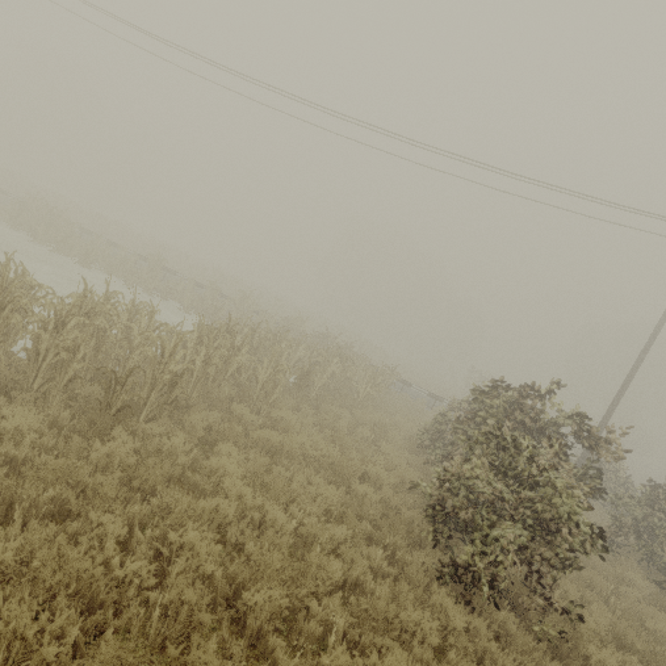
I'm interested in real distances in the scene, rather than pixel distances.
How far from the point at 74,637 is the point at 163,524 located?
1737 mm

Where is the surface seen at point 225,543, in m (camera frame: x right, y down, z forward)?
(-1.43, 2.77, 5.61)

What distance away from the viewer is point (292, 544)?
6249 millimetres

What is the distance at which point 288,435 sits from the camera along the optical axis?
332 inches

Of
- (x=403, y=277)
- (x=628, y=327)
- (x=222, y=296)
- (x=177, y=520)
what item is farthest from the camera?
(x=403, y=277)

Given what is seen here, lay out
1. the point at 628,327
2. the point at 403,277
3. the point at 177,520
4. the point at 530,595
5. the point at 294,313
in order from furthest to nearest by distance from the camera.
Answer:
1. the point at 403,277
2. the point at 628,327
3. the point at 294,313
4. the point at 530,595
5. the point at 177,520

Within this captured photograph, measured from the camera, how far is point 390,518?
25.1ft

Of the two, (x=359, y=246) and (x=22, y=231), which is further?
(x=359, y=246)

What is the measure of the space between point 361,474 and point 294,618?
4683 millimetres

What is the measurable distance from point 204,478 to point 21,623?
3.67 metres

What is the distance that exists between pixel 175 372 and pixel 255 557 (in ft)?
12.3

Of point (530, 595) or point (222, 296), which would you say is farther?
point (222, 296)

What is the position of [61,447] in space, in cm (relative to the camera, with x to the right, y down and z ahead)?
(-357, 149, 542)

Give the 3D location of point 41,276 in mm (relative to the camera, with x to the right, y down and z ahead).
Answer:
(-12053, -2345, 16734)

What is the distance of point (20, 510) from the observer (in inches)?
163

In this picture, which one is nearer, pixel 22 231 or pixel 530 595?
pixel 530 595

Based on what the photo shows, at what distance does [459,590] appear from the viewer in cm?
704

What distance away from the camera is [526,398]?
9.35m

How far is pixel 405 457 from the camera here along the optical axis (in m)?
12.4
